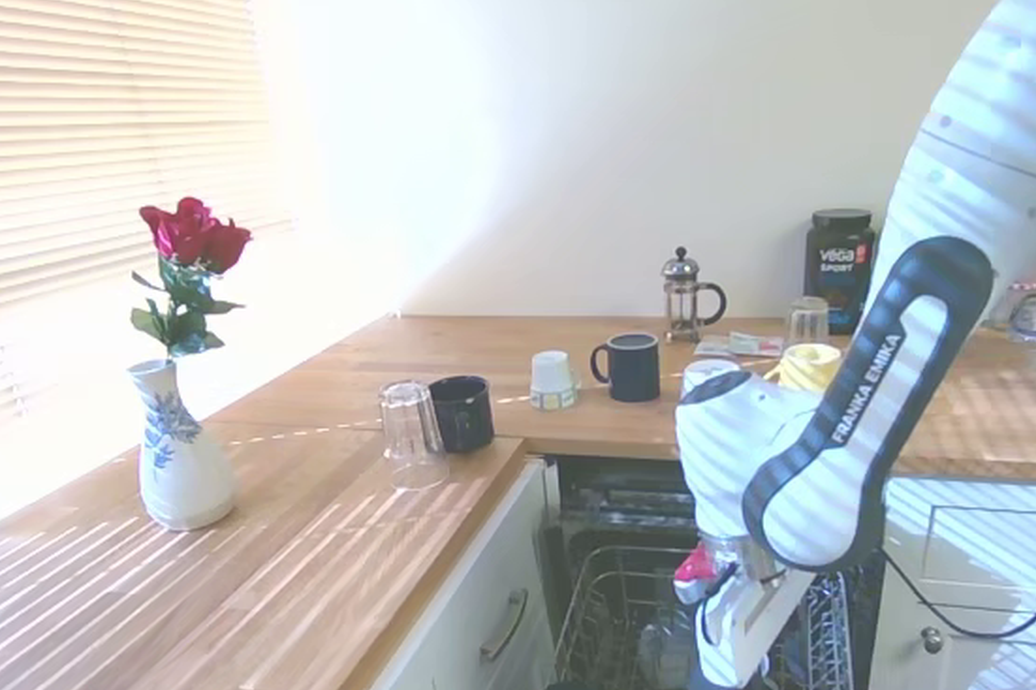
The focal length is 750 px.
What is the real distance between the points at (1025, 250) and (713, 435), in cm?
26.1
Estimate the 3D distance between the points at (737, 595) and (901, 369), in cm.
26.6
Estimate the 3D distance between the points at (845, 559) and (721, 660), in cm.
17.4
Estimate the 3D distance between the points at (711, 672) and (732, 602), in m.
0.067
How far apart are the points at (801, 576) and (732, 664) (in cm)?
15.2
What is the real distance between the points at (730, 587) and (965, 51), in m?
0.446
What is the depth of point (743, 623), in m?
0.665
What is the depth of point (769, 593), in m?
0.705
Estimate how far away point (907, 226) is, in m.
0.494
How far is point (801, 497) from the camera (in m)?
0.531
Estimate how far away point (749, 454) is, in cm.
63.8
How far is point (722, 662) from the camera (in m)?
0.652
